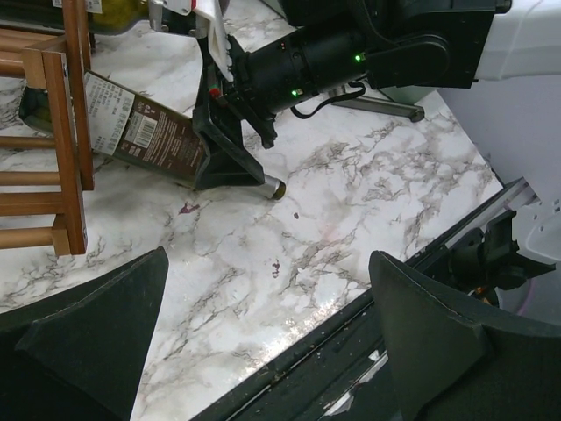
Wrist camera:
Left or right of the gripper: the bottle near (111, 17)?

left

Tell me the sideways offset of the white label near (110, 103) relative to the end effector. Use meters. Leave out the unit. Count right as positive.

-0.157

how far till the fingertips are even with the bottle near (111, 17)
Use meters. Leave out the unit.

0.338

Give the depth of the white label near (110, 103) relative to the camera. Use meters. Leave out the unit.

0.321

